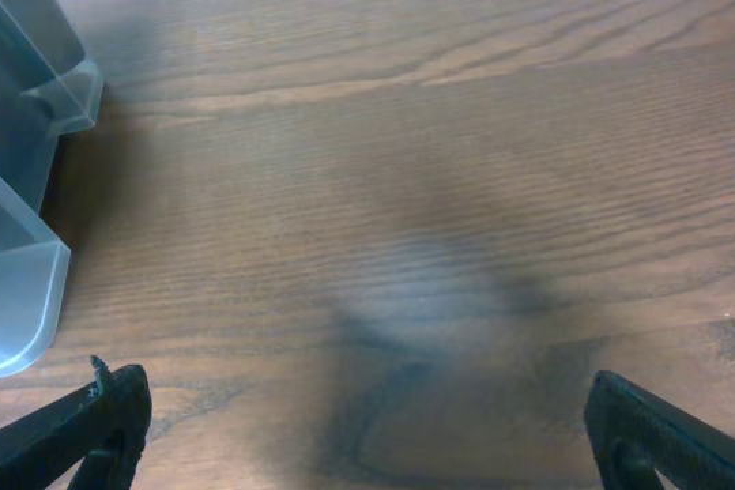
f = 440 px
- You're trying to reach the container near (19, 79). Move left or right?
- Left.
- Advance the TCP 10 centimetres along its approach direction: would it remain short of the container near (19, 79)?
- Yes.
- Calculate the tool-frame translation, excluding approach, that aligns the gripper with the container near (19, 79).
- Left 20.3 centimetres, up 5.2 centimetres.
